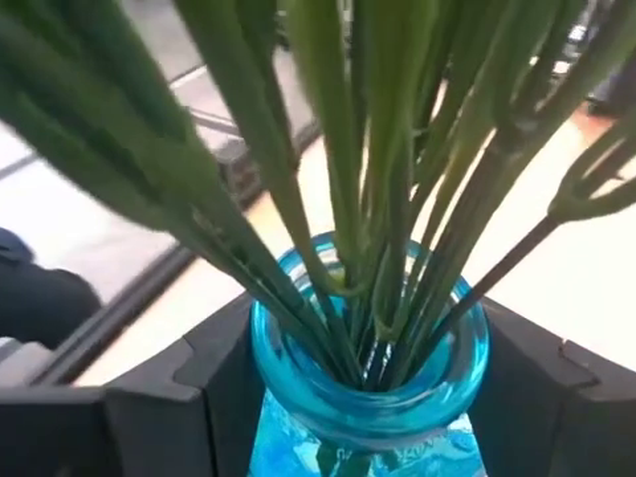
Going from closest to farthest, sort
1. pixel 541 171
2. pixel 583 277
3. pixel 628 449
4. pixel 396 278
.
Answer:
pixel 628 449, pixel 396 278, pixel 583 277, pixel 541 171

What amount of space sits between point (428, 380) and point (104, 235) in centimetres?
171.7

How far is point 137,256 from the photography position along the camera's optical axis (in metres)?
1.516

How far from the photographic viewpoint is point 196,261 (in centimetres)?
37.7

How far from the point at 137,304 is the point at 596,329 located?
36.2 centimetres

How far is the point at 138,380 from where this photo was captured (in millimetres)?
60

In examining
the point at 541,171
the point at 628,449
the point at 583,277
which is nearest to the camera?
the point at 628,449

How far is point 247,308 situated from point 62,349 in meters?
0.279

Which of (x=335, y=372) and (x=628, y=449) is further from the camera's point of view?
(x=335, y=372)

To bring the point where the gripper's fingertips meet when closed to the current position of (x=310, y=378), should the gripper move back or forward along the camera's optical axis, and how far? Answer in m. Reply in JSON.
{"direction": "back", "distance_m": 0.025}

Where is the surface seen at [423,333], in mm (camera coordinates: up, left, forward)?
(-18, -20, 83)

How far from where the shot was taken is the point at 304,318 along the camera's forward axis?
82 millimetres

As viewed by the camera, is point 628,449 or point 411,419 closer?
point 628,449

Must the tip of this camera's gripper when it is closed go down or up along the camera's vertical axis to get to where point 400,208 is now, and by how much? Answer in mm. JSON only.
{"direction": "up", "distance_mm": 22}

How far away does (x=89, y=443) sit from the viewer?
0.115 ft

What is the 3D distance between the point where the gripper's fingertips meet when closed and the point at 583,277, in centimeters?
35.0

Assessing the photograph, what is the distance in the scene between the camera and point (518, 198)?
46.4cm

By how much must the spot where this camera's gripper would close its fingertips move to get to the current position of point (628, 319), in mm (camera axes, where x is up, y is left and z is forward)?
(-47, -240, 235)

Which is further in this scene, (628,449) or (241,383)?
(241,383)

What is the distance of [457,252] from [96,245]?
1.693 meters

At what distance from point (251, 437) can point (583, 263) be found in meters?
0.398

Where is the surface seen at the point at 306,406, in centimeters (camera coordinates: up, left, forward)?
(-3.2, 0.2, 8.2)

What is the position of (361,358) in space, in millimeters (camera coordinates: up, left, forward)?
(-24, -9, 88)

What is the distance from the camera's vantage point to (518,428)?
7.1 cm

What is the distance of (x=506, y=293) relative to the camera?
36.1cm

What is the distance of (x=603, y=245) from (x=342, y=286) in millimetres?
424

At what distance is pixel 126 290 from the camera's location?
346mm
